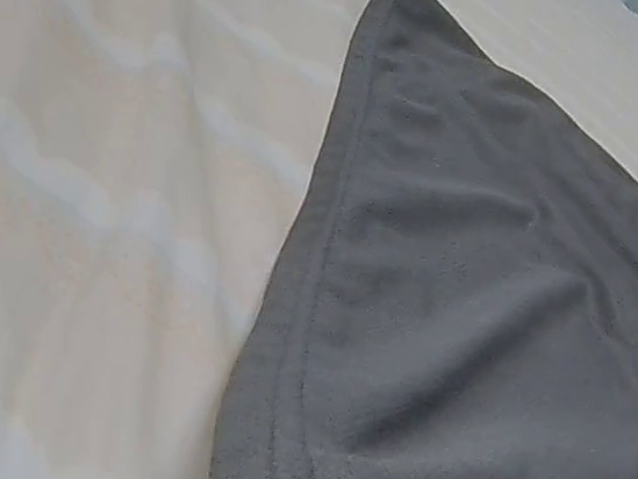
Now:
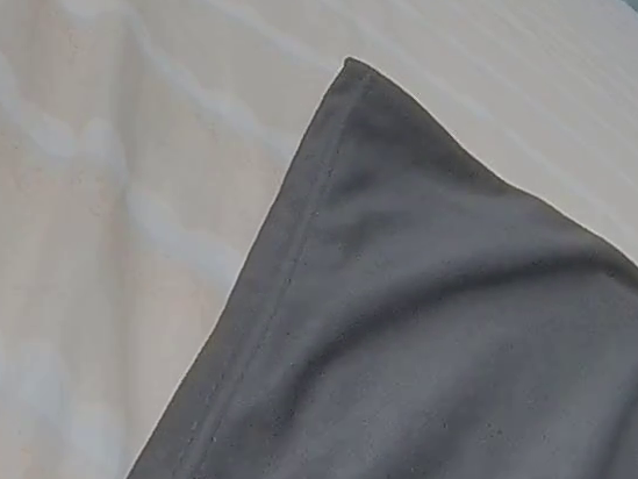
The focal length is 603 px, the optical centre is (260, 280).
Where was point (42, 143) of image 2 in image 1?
[118, 53]
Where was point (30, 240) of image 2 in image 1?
[122, 123]
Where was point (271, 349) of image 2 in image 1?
[326, 209]
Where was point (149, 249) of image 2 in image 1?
[216, 137]
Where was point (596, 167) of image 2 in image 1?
[571, 110]
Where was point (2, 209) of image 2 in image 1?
[96, 99]
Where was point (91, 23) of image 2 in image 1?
out of view
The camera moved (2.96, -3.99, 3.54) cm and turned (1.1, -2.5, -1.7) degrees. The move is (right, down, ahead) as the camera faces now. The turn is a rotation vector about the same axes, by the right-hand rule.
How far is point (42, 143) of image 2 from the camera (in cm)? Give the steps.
Match in image 1: (118, 53)
Lens distortion: too large to triangulate
Estimated depth ≈ 19.1 cm
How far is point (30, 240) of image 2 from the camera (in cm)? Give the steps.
Match in image 1: (122, 123)
Lens distortion: too large to triangulate
Estimated depth ≈ 16.9 cm
